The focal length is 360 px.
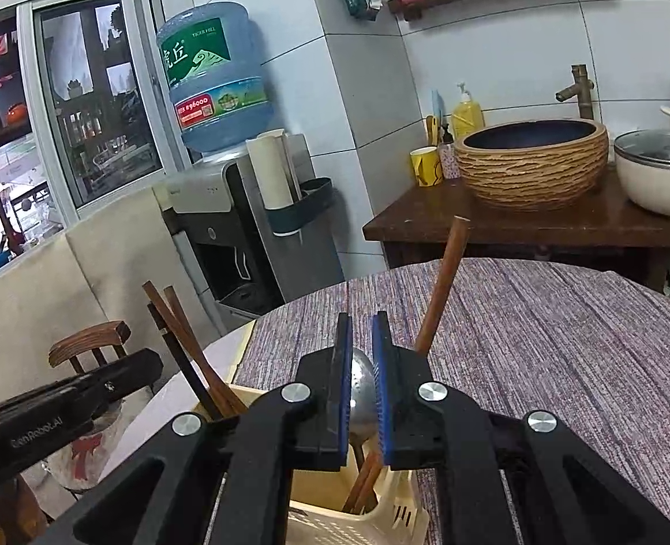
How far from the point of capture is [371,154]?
884mm

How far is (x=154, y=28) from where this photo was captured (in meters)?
0.816

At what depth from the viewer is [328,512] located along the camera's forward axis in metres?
0.135

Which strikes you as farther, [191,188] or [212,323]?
[212,323]

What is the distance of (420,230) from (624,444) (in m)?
0.620

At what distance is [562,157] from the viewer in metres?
0.541

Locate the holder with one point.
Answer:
(359, 540)

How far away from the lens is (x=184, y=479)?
5.3 cm

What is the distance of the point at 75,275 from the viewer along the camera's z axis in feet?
2.517

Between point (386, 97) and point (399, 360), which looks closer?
point (399, 360)

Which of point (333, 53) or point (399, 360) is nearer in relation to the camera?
point (399, 360)

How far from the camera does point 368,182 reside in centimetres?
88.5

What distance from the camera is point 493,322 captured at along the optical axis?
1.397 feet

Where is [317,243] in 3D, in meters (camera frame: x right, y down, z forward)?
(-0.050, -0.080, 0.990)

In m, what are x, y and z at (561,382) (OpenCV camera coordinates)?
(0.232, 0.123, 0.304)

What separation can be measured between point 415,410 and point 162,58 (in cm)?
98.5

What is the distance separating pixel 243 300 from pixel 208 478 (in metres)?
1.021

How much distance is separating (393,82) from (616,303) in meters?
0.860

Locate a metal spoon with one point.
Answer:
(362, 385)
